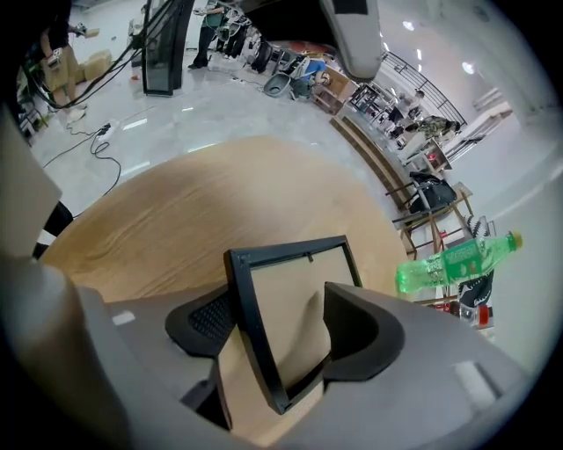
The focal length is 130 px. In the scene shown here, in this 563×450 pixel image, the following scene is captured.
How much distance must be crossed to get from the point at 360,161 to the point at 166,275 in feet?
7.079

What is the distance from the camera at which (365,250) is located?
190 millimetres

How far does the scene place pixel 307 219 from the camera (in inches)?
6.61

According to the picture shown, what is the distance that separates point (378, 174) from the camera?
5.522 feet

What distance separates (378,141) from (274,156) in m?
2.963

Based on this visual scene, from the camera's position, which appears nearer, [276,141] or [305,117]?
[276,141]

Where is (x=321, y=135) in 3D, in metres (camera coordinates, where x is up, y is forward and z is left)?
(1.049, 1.448, -0.497)

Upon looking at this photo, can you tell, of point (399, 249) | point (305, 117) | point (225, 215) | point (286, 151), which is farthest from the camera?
point (305, 117)

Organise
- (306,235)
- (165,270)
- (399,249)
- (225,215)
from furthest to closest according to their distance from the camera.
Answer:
(399,249), (306,235), (225,215), (165,270)

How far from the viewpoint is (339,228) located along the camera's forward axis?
0.185m

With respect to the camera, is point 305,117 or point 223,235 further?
point 305,117

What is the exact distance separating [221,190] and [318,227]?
127mm

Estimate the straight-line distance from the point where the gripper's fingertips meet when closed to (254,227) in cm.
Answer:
5.8

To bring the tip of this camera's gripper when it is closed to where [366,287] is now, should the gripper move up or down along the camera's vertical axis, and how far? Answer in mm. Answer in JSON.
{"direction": "down", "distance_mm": 44}

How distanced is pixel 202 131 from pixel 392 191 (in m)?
2.225

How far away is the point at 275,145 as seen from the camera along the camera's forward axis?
211mm

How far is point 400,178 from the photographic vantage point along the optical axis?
1663 mm

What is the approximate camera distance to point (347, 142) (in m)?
1.734

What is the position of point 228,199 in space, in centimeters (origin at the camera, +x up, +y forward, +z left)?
(2.3, 13.6, 5.8)

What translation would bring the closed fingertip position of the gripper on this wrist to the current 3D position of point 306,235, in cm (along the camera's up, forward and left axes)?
(3.4, 4.9, -3.7)

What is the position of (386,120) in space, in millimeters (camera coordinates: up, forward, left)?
(2915, 2704, -3084)

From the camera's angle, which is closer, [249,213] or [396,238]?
[249,213]

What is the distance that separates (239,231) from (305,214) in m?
0.087

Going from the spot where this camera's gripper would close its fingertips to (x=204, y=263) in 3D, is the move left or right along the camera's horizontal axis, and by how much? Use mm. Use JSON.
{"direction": "left", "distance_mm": 59}

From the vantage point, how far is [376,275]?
0.581ft

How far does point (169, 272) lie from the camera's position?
8.5 centimetres

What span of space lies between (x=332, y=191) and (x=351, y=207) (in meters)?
0.048
